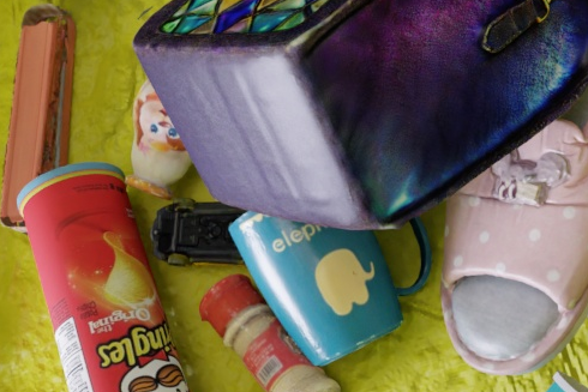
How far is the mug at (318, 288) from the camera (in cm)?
69.0
